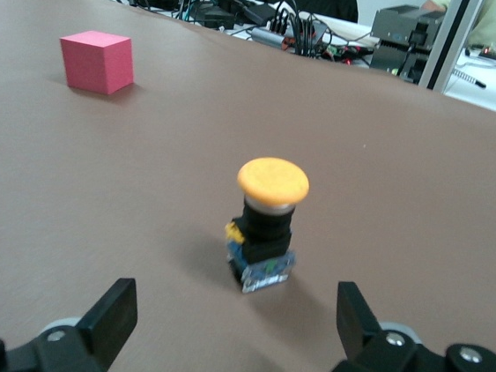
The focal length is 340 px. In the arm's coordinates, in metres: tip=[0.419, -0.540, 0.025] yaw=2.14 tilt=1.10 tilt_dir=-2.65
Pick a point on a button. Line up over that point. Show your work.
Button: pixel (266, 219)
Where the gripper would land: (232, 338)
Gap right in the image ~ 0.012 m
Gap up in the image ~ 0.037 m
Image right, in the arm's axes = (cos(yaw), sin(yaw)) = (cos(2.14), sin(2.14)) = (-0.539, 0.842)
Image up, in the arm's axes = (-sin(yaw), cos(yaw)) = (-0.842, -0.539)
Move = gap right * image right + gap up * image up = 0.012 * (-0.539, 0.842) + 0.037 * (-0.842, -0.539) = (-0.038, -0.010) m
New position = tip + move = (0.419, -0.540) + (-0.038, -0.010) = (0.381, -0.550) m
Distance to move = sqrt((-0.038)**2 + (-0.010)**2) = 0.039 m
Already lined up (within 0.02 m)? 0.039 >= 0.02, so no
